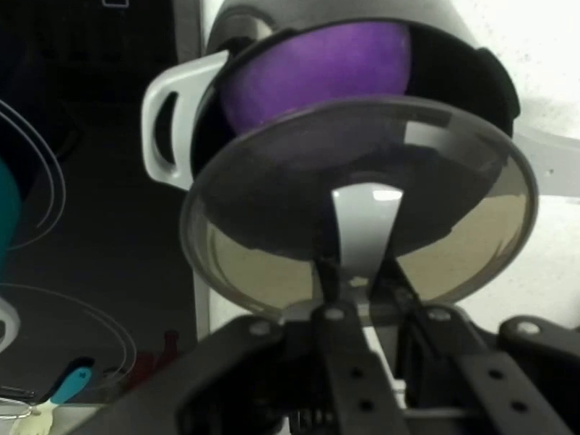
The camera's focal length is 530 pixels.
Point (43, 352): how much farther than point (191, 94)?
approximately 27.2 centimetres
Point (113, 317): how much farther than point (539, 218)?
approximately 6.5 centimetres
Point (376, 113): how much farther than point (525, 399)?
approximately 4.1 centimetres
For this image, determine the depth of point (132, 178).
approximately 29.8 centimetres
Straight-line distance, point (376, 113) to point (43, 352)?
approximately 41.7 centimetres
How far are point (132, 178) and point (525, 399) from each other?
approximately 25.0 centimetres
